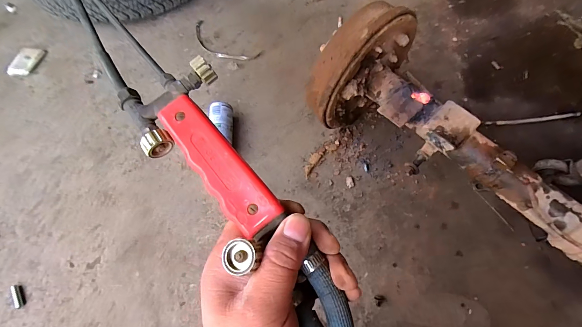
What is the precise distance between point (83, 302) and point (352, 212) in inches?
24.22

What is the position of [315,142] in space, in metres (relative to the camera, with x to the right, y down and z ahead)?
(0.066, -0.058, 0.818)

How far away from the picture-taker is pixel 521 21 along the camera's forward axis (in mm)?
1015

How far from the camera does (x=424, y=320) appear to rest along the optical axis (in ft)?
2.075

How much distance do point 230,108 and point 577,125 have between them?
963 millimetres

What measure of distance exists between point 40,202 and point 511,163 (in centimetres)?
101.7

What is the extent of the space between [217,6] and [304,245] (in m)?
1.065

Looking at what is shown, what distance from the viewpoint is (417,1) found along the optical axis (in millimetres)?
1039

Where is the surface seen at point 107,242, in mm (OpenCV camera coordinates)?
(-415, 179, 685)

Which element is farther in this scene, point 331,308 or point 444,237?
point 444,237

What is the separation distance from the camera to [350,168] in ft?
2.580

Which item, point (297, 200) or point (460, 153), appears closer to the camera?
point (460, 153)

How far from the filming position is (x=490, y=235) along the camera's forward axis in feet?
2.345

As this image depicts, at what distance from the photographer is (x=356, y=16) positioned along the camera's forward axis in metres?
0.612

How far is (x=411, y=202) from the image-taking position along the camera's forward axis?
748mm

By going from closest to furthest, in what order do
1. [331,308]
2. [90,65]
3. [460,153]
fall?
[331,308]
[460,153]
[90,65]

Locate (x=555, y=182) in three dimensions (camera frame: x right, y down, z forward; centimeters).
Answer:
(63.2, 4.5, 72.1)

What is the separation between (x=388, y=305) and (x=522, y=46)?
3.035 feet

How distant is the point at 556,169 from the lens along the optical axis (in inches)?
28.19

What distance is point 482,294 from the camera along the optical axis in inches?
25.89

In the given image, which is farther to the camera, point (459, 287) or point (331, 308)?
point (459, 287)

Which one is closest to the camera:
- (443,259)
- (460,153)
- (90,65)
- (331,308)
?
(331,308)

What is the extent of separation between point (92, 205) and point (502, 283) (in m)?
0.952
